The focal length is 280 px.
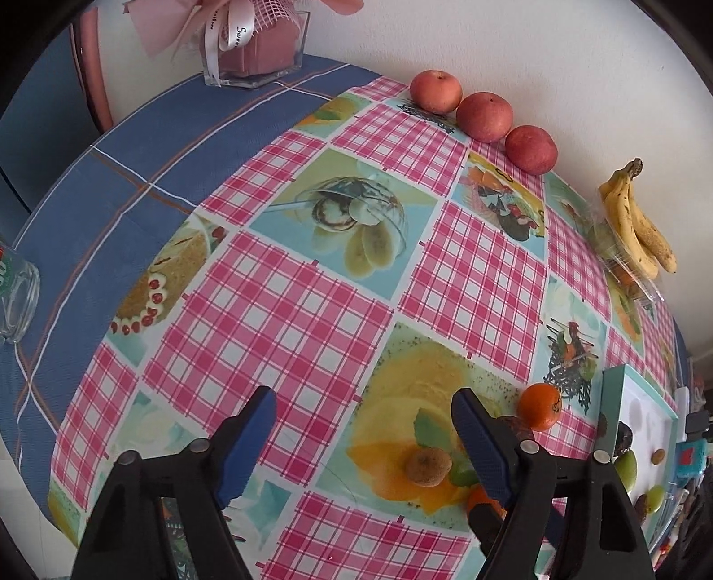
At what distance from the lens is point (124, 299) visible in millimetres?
141

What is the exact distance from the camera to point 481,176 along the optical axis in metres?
0.256

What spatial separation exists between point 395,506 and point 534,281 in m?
0.215

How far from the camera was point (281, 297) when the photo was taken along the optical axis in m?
0.165

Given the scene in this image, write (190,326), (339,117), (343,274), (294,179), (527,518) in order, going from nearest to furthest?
(527,518)
(190,326)
(343,274)
(294,179)
(339,117)

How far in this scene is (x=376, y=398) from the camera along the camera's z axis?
0.150 m

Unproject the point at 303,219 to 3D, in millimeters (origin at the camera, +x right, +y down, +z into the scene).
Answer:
(-38, -52, 193)

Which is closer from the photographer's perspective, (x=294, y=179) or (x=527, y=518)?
(x=527, y=518)

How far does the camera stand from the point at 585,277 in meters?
0.234

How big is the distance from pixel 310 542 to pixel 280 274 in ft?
0.542

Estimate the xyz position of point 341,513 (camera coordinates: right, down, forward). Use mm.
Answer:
(-9, 124, 116)

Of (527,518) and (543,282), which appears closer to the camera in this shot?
(527,518)

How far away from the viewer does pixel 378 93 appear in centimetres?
30.5

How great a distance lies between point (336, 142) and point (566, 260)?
26.6 centimetres

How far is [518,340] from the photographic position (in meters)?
0.186

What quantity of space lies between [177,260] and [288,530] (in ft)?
0.605

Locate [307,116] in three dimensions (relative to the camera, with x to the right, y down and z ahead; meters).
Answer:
(-0.053, -0.189, 0.253)

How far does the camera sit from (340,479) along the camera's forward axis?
0.413 ft

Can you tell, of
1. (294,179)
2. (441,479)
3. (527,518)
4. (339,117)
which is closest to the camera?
(527,518)

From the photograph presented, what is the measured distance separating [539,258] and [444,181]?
0.118 metres

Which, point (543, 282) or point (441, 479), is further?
point (543, 282)

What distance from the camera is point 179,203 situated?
0.592 feet

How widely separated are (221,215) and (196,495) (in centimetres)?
18.4
